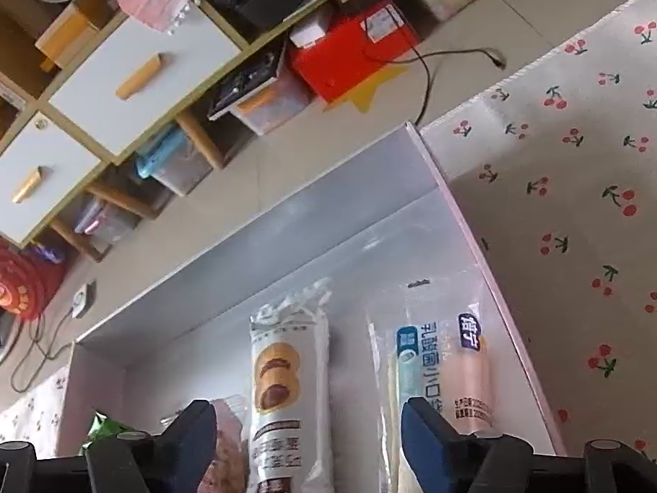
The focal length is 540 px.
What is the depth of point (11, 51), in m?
0.925
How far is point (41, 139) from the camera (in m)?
1.016
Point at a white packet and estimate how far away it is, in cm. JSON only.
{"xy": [292, 465], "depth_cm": 19.9}
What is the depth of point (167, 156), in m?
1.137
